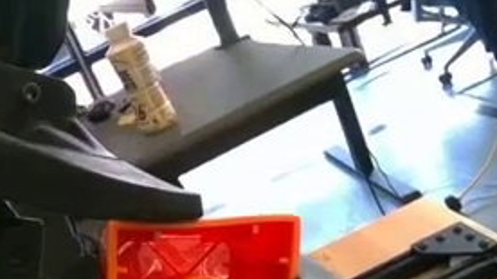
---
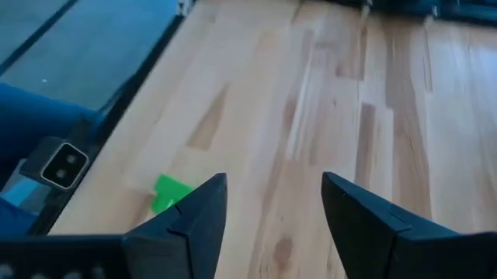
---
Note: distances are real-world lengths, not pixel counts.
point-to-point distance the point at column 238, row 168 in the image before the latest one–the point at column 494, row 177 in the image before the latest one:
1.40 m
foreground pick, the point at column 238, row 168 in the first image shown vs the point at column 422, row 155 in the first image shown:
The point at column 422, row 155 in the first image shown
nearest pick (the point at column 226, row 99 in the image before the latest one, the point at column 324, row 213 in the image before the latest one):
The point at column 226, row 99 in the image before the latest one
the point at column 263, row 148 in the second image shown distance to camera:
0.32 m
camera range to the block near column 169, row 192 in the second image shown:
0.26 m
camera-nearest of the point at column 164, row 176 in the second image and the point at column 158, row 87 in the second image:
The point at column 164, row 176 in the second image
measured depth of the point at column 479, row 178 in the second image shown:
0.30 m
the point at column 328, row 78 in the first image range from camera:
0.98 m
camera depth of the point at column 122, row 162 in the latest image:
0.31 m
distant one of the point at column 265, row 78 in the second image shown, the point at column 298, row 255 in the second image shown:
The point at column 265, row 78 in the second image shown
